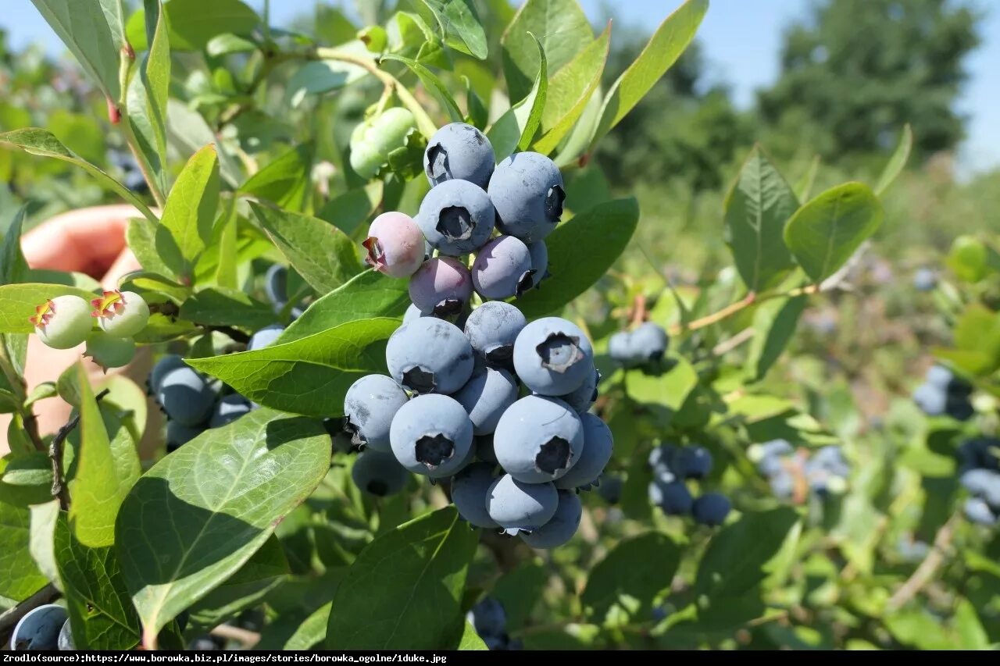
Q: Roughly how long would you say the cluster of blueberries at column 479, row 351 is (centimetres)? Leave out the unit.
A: 7.7
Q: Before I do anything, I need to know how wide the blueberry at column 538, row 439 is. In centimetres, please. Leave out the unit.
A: 1.6
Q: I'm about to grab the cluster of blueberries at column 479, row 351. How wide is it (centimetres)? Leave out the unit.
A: 4.6
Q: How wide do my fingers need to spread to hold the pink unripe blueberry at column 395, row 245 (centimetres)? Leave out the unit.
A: 1.2
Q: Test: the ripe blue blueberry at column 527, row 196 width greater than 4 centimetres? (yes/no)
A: No
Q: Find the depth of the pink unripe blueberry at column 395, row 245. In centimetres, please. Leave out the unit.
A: 15.9
